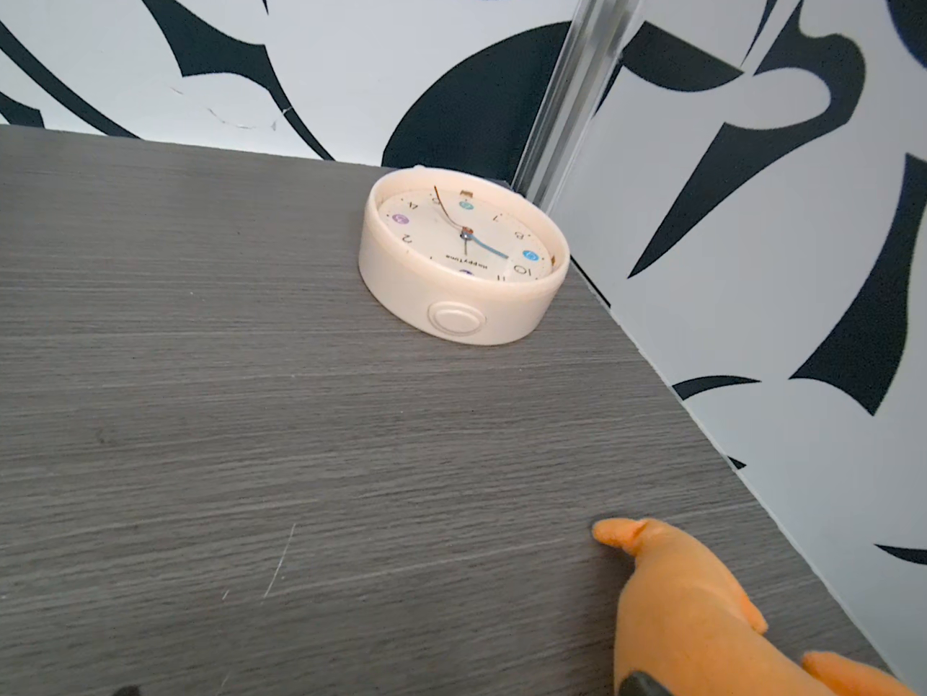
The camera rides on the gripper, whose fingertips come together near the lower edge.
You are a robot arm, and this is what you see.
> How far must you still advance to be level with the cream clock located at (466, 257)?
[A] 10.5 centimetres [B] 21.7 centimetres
[B] 21.7 centimetres
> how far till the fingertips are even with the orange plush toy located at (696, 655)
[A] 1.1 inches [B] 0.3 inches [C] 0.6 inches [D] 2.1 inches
[A] 1.1 inches
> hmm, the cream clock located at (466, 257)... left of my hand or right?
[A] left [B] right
[B] right
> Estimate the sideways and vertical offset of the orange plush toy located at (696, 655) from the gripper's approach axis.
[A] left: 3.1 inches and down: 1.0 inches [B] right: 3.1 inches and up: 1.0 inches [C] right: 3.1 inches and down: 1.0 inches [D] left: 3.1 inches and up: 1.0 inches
[C] right: 3.1 inches and down: 1.0 inches
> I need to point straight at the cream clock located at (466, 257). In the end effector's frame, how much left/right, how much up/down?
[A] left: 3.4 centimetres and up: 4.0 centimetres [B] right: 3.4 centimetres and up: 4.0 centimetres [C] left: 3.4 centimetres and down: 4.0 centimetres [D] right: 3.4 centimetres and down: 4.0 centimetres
[B] right: 3.4 centimetres and up: 4.0 centimetres
